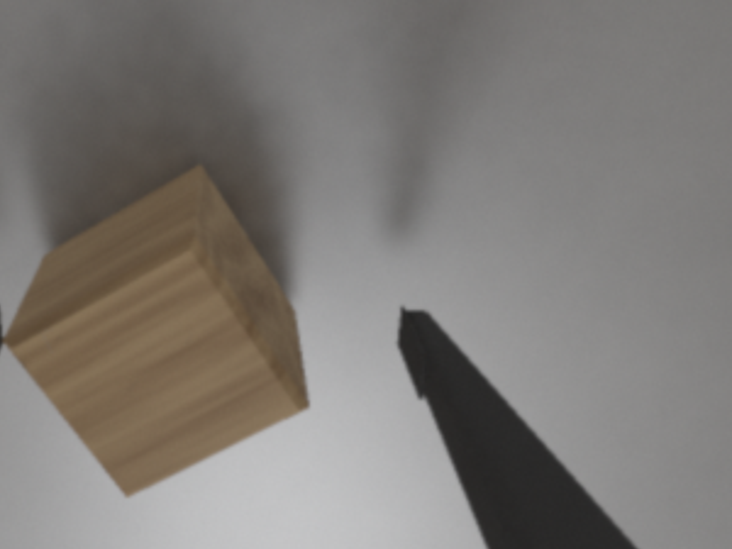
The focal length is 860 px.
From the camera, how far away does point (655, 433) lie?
191 millimetres

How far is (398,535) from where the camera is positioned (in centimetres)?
19.5

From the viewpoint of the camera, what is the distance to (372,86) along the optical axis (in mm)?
150

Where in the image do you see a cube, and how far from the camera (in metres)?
[162,335], 0.127 metres

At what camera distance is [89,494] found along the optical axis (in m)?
0.179

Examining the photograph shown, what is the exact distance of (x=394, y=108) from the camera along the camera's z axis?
0.153m

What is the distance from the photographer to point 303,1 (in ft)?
0.466

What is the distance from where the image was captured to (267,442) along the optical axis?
0.180 m
